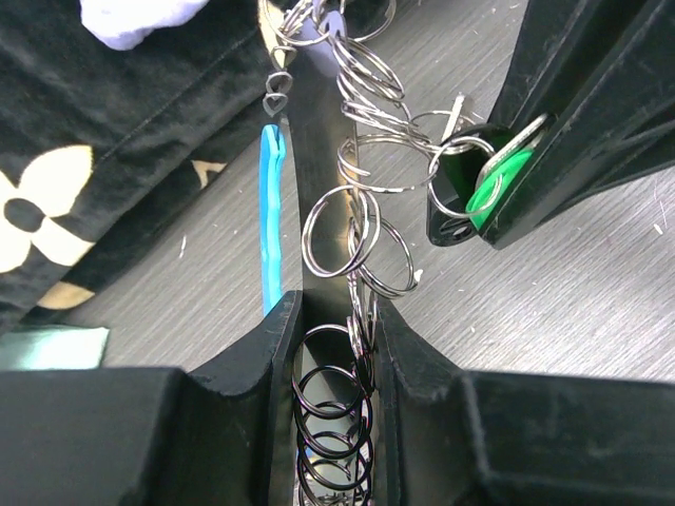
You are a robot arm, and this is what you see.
From the camera, how far is the spot at pixel 598,208, in centimetres? around 32.8 centimetres
Now find how far the spot at pixel 215,331 is from the spot at pixel 114,285. (in centimetres) around 13.6 centimetres
Find the distance between the spot at pixel 462,258 and the camera. (in centimetres) around 35.0 centimetres
Tell me whether the spot at pixel 114,285 is closer to the camera than the spot at pixel 634,263. no
Need depth of the spot at pixel 570,194 from the camera. (in centimetres) around 10.3 centimetres
What is the depth value of the spot at pixel 391,182, in centimetres? around 37.9 centimetres
